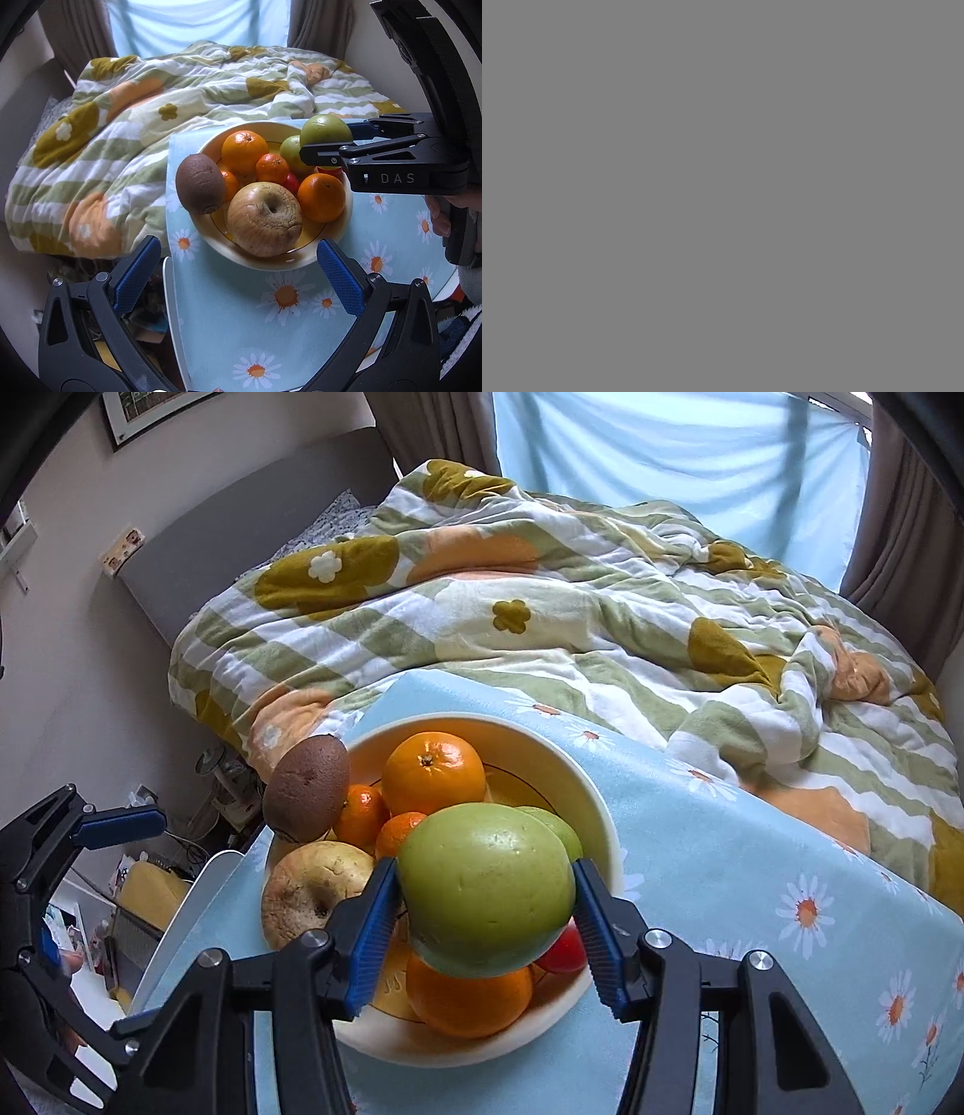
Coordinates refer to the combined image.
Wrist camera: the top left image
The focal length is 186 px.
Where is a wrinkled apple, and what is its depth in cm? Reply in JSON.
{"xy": [265, 219], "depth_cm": 14.6}
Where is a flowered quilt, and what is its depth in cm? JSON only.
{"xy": [136, 121], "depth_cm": 51.6}
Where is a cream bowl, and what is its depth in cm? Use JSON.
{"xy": [256, 263], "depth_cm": 15.8}
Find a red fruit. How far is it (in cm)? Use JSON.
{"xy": [291, 183], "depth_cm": 20.2}
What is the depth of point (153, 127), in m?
0.536
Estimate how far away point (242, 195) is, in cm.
16.2
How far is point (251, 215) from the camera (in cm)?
14.7
